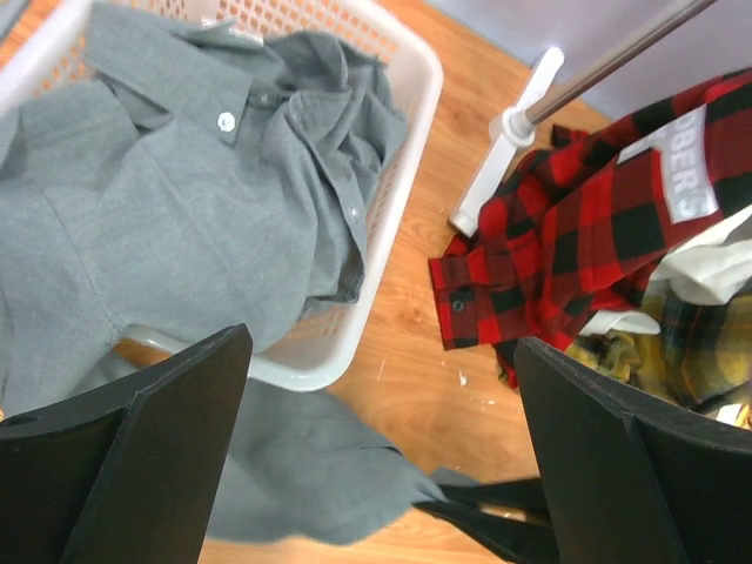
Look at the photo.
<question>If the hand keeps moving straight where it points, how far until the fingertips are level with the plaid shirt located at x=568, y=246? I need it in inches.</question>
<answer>8.3 in</answer>
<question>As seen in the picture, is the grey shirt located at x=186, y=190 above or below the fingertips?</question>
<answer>above</answer>
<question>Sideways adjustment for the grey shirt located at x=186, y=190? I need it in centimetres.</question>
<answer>11.8 cm to the left</answer>
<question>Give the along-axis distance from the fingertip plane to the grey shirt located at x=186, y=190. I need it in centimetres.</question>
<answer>13.0 cm</answer>
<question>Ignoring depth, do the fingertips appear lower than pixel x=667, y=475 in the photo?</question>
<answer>no</answer>
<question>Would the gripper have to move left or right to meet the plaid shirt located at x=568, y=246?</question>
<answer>right</answer>
